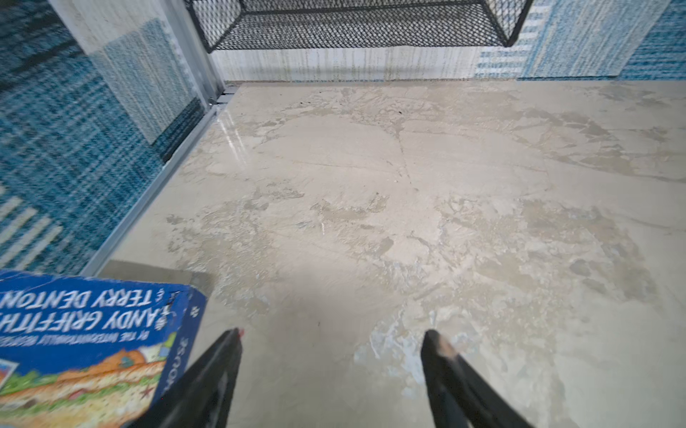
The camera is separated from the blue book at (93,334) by 15 centimeters.
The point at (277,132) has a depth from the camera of 32 centimeters.
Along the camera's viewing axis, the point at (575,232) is 20 centimeters out.
